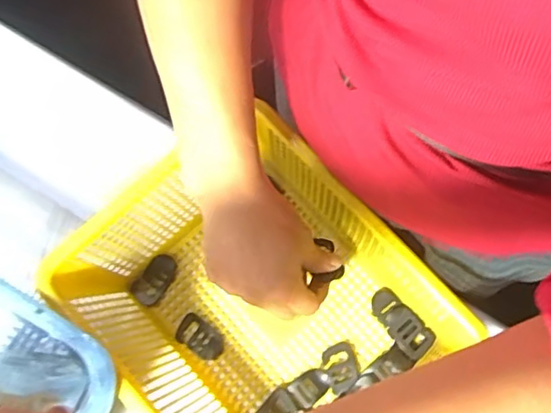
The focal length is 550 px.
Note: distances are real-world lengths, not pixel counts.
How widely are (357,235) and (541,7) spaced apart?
0.913 ft

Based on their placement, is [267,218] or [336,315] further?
[336,315]

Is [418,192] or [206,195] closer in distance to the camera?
[418,192]

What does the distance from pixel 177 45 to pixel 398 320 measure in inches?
10.81

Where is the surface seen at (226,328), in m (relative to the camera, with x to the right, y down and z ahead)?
(-0.036, 0.102, 0.483)

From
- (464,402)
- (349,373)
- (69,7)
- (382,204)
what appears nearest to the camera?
(464,402)

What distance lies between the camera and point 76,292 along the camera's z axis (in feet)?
1.514

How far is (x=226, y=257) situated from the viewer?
38.0 centimetres

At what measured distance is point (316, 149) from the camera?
385 mm

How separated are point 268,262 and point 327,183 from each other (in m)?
0.077

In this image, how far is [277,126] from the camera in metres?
0.418

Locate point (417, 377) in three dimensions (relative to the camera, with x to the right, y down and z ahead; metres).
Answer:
(0.049, 0.057, 0.181)

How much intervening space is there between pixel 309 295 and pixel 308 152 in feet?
0.340

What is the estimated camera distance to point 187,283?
0.498m

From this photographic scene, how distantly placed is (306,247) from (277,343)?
4.77 inches

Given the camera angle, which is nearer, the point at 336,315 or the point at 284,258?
the point at 284,258

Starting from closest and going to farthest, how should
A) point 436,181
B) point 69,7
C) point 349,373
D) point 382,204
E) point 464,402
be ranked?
point 464,402 < point 436,181 < point 382,204 < point 349,373 < point 69,7

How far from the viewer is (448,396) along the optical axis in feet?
0.523

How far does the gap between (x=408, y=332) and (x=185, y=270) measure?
0.198 meters

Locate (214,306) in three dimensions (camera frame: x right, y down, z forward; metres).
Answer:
(-0.046, 0.084, 0.488)

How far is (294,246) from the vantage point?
0.378 meters

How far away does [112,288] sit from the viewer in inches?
19.19

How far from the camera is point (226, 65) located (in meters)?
0.330
